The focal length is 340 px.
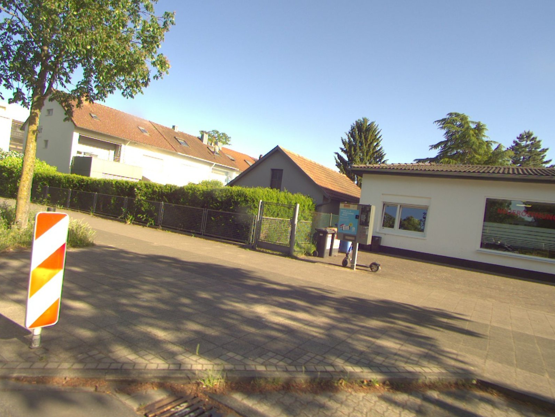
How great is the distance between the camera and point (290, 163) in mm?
16770

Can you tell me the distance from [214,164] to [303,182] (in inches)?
980

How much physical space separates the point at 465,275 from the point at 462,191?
11.1ft

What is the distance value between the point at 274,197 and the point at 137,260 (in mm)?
5877

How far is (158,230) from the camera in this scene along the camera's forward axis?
1397cm

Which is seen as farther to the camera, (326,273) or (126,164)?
(126,164)

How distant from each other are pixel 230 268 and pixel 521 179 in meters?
10.1

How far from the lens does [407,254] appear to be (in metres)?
13.4

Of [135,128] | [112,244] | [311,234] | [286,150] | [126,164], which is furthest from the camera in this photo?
[135,128]

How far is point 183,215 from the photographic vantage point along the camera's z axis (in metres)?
13.7

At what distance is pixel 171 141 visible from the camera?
122 feet

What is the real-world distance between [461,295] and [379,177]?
7319 millimetres

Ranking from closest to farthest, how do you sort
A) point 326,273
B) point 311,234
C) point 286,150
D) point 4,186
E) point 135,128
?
point 326,273 < point 311,234 < point 286,150 < point 4,186 < point 135,128

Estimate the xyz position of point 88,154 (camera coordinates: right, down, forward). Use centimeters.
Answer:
(-1636, -445, 3021)

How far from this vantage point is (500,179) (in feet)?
38.1

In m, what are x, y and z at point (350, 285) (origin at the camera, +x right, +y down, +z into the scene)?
(1.62, 1.64, 7.56)

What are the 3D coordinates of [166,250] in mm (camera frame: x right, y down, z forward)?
(-3052, 1109, 9450)

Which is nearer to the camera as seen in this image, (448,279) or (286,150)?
(448,279)

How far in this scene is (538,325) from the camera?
5.94 metres

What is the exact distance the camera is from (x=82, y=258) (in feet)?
23.8

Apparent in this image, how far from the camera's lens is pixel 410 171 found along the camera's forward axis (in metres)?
13.1

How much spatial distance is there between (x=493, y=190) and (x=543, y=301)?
4975 millimetres
